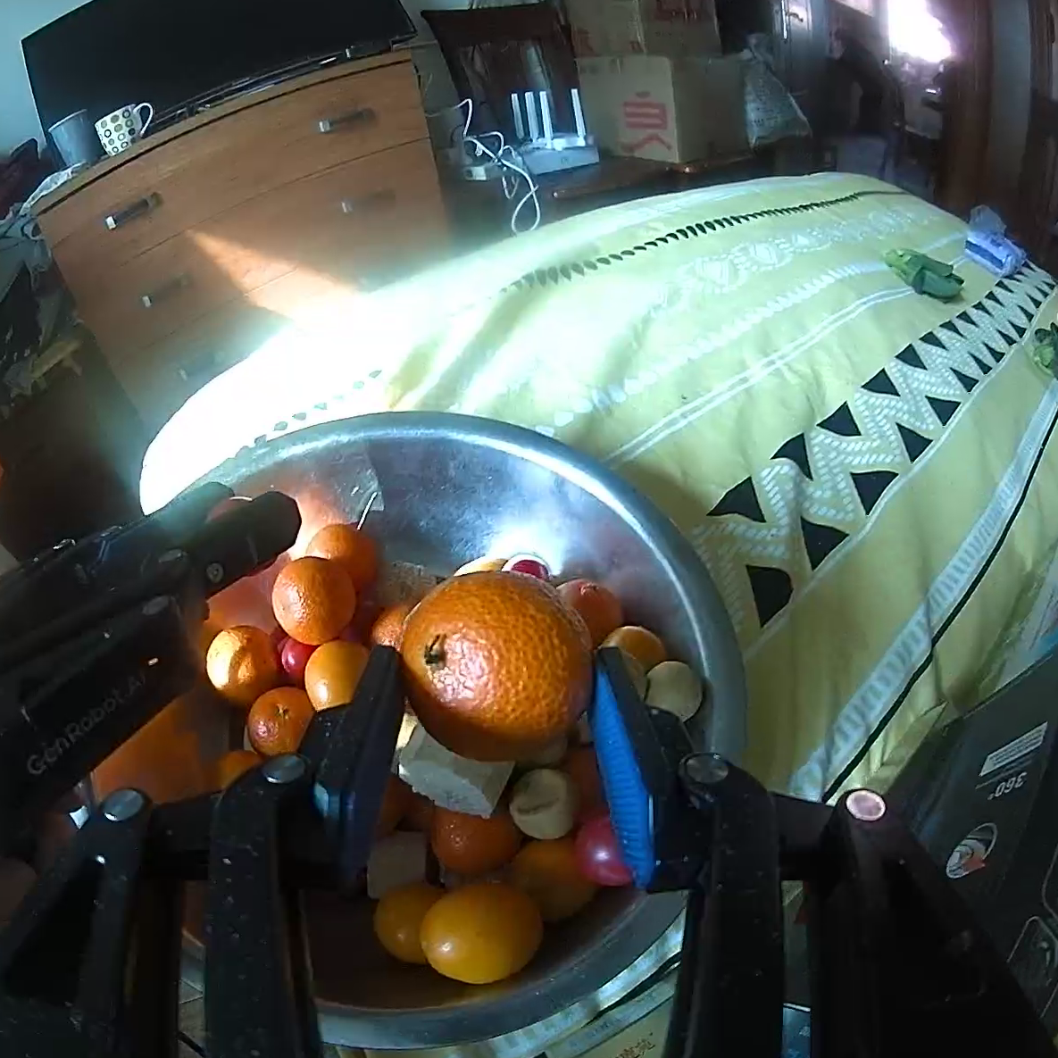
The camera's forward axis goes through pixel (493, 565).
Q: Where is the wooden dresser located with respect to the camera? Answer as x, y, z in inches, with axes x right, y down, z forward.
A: (-13.7, -25.2, 33.4)
